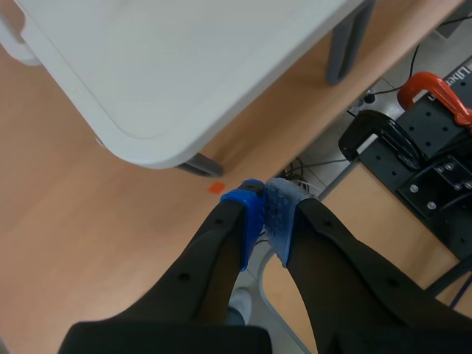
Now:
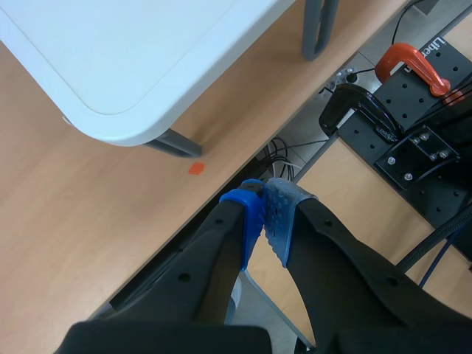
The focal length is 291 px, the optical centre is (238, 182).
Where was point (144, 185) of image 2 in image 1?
[164, 202]
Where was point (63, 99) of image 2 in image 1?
[98, 123]
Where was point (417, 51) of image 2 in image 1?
[441, 80]
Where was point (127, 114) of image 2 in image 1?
[158, 139]
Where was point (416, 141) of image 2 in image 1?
[440, 171]
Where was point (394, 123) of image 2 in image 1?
[417, 151]
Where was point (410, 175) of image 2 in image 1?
[433, 204]
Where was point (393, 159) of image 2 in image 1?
[416, 187]
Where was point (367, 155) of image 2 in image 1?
[389, 181]
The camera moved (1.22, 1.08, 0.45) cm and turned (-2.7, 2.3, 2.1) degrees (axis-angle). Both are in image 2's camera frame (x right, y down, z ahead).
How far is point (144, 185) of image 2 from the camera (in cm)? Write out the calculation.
Match in image 1: (164, 202)
Lens distortion: small
Corrected for the turn = (164, 202) rotated by (2.7, -2.3, -2.1) degrees = (152, 191)
Shift in x = 152 - 144 = 8 px, too small to triangulate
Depth ≈ 48.2 cm
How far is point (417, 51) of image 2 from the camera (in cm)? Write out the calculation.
Match in image 1: (441, 80)
Lens distortion: small
Corrected for the turn = (441, 80) rotated by (2.7, -2.3, -2.1) degrees = (424, 60)
Shift in y = 60 - 51 = 9 px, too small to triangulate
Depth ≈ 38.2 cm
